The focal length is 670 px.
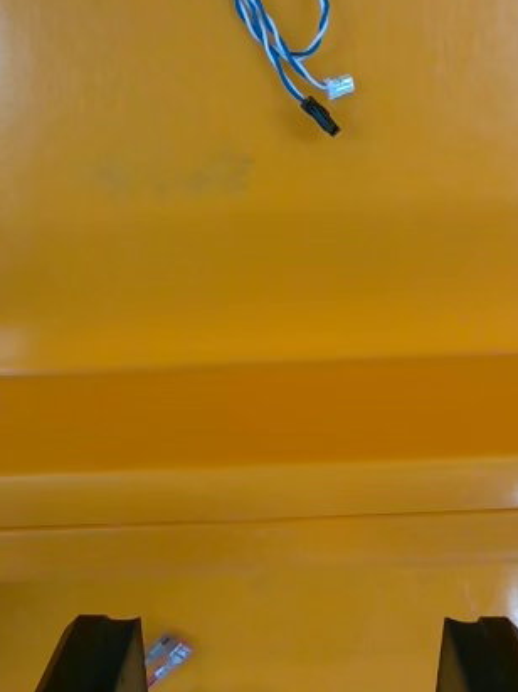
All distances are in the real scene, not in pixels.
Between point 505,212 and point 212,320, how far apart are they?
0.10 meters

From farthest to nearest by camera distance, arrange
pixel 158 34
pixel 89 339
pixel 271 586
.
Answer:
pixel 271 586, pixel 89 339, pixel 158 34

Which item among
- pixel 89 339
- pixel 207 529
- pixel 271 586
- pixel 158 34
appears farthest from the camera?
pixel 271 586

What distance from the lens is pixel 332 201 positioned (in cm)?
20.9

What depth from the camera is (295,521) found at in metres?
0.17

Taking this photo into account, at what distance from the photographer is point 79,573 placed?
0.18 metres

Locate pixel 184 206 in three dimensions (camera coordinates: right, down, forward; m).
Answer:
(-0.024, -0.045, 0.213)

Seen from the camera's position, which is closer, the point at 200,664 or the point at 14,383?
the point at 14,383

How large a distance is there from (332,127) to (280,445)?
9.4cm

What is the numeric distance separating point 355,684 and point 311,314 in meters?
0.15

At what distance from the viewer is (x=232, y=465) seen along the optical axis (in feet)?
0.56

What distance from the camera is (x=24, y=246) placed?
0.22 m

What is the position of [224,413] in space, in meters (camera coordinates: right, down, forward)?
(-0.010, 0.020, 0.198)

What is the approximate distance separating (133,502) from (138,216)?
0.301ft

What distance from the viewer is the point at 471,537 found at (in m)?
0.17

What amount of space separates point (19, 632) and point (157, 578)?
6.0 centimetres

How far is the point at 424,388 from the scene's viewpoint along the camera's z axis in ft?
0.67

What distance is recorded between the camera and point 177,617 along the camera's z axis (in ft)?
0.85

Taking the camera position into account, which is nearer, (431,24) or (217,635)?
(431,24)

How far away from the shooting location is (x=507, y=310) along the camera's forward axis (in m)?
0.22

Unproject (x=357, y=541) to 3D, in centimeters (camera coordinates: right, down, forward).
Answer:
(2.5, 5.0, 17.2)

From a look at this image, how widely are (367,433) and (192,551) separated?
0.181 feet

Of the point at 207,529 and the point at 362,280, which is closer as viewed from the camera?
the point at 207,529
